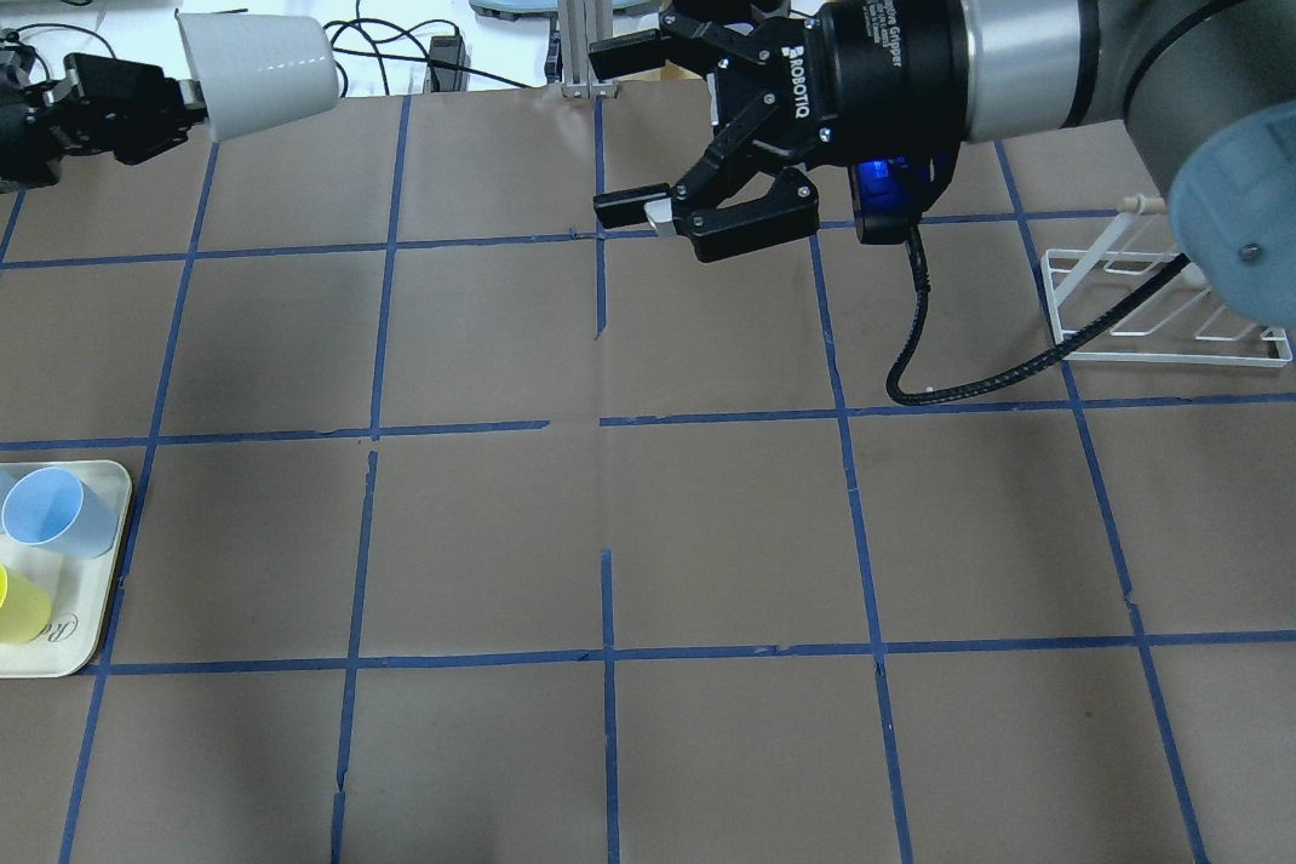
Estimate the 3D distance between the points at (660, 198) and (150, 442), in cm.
71.8
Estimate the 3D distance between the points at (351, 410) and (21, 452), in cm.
35.6
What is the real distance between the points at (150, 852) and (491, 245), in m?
0.690
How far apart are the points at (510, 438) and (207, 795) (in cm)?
42.8
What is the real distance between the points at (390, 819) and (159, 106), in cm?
59.0
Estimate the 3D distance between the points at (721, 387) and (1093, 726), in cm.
45.6
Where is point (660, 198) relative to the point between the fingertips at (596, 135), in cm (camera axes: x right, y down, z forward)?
3.0, 4.1, -3.2
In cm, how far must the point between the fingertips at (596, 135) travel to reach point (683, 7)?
7.9
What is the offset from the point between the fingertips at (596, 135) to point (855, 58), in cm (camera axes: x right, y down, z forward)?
11.2, -1.0, -6.5
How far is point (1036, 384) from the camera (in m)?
0.874
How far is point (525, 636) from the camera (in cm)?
79.7
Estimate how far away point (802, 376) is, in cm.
89.3
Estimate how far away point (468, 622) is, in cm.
80.3
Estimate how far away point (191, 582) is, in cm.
83.7
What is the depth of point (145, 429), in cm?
90.8
